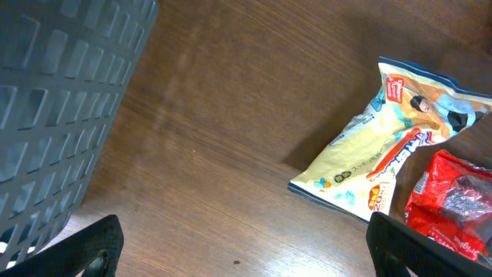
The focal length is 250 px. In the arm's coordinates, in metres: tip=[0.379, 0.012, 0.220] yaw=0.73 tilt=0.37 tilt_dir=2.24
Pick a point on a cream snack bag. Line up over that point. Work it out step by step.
Cream snack bag: pixel (423, 108)
Going straight down, the gripper lands at: (241, 150)
Gap right in the picture ≈ 0.172 m
Gap up in the picture ≈ 0.051 m
Picture right, in the arm's axes = (cos(yaw), sin(yaw)) = (cos(0.73), sin(0.73)) = (0.745, 0.667)
Picture up, in the arm's axes = (-sin(yaw), cos(yaw)) = (-0.667, 0.745)
Move = gap right · picture right + gap up · picture up = 0.172 · (0.745, 0.667) + 0.051 · (-0.667, 0.745) = (0.094, 0.153) m
Target = tip + move = (0.379, 0.012) + (0.094, 0.153) = (0.473, 0.165) m
Length of the move = √(0.094² + 0.153²) = 0.180 m
Lined up to begin with (within 0.02 m)? 0.180 ≥ 0.02, so no
